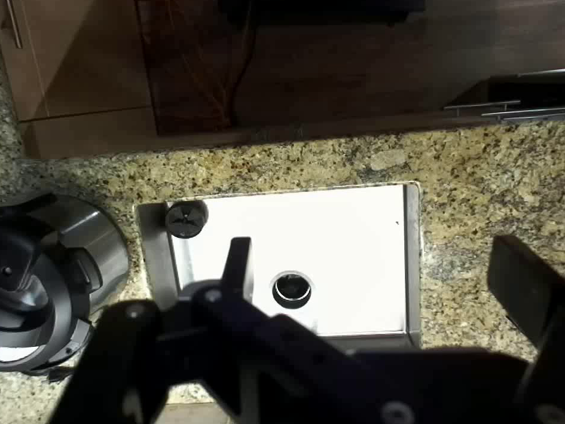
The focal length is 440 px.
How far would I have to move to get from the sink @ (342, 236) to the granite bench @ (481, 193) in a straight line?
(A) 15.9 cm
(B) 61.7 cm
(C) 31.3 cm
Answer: C
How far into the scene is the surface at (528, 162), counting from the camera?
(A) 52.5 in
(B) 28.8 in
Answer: B
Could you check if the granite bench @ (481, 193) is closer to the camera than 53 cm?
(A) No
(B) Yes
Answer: A
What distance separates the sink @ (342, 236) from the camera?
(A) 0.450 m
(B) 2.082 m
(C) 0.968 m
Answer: C
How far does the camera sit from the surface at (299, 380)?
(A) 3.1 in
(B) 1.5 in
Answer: A
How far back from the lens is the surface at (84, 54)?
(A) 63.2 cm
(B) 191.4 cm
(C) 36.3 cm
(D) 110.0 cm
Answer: D
